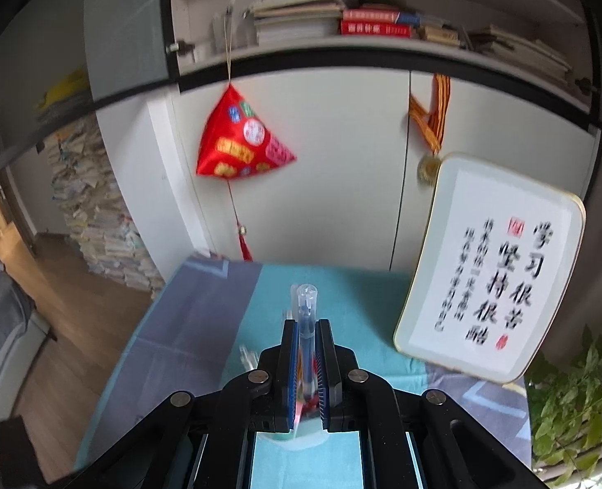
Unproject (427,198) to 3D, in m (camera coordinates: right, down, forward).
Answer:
(0.275, -0.105, 0.500)

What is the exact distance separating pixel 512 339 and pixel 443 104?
406 millimetres

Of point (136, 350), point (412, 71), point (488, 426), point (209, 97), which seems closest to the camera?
point (488, 426)

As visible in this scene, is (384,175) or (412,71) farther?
(384,175)

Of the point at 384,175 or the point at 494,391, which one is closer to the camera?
the point at 494,391

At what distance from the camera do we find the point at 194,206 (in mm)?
663

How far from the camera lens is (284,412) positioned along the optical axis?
0.066 metres

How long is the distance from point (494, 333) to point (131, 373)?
0.481 m

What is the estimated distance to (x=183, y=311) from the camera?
0.364 m

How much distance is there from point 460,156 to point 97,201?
3.972ft

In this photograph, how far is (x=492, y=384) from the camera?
216 mm

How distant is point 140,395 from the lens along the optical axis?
0.246m

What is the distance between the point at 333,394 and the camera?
0.228ft

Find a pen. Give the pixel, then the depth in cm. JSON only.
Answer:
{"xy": [306, 321], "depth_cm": 12.0}

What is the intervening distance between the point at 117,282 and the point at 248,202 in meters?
1.159

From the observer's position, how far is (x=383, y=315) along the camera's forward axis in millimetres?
332

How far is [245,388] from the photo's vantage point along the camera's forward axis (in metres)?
0.070

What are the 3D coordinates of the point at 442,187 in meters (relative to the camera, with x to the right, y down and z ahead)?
(0.144, -0.061, 0.227)
